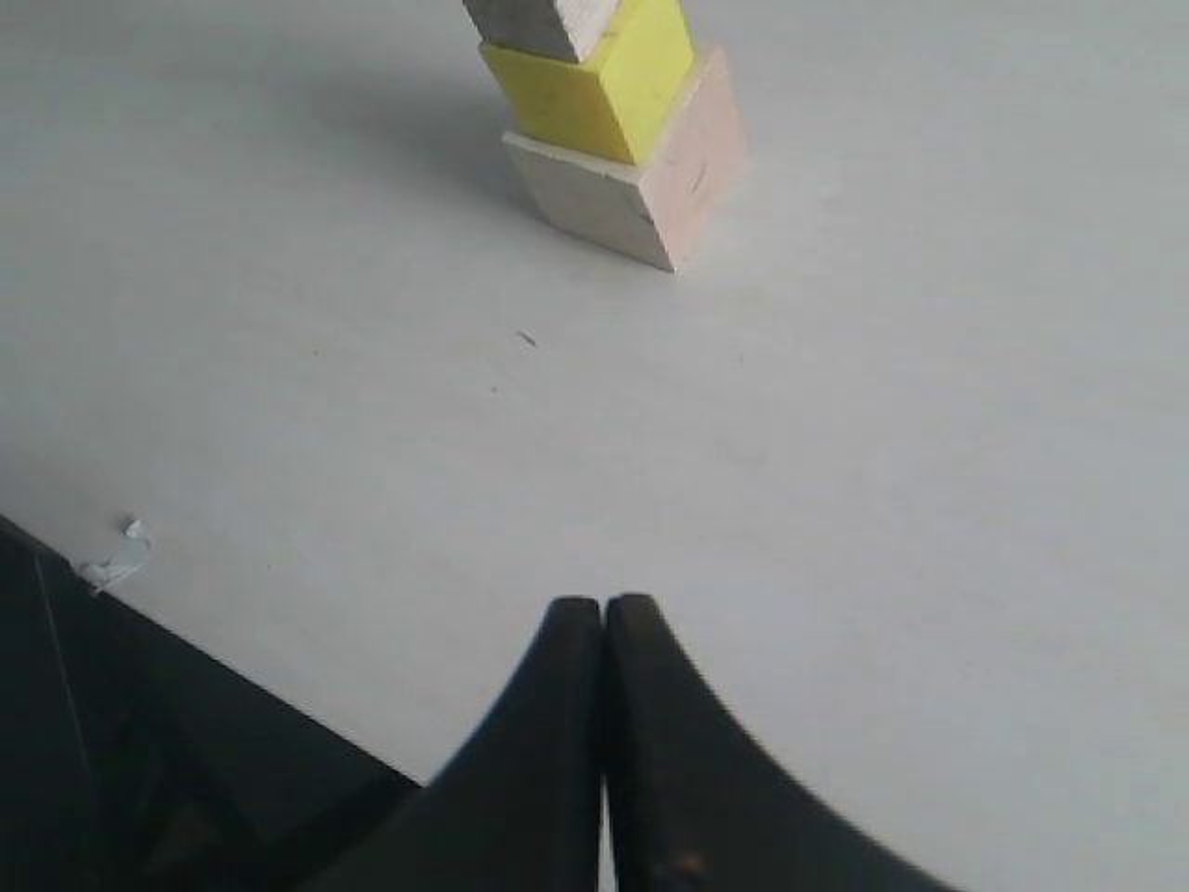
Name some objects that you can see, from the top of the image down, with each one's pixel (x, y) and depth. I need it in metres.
- yellow block: [612, 104]; 0.371 m
- white wooden block: [653, 212]; 0.426 m

